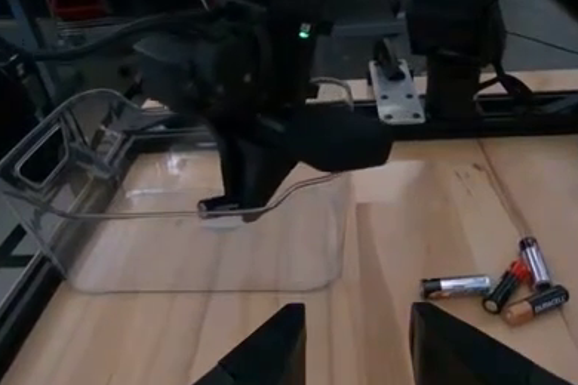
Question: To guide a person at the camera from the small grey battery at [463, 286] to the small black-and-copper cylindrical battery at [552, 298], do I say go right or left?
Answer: right

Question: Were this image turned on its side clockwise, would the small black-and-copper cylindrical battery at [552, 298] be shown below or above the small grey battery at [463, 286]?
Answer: below

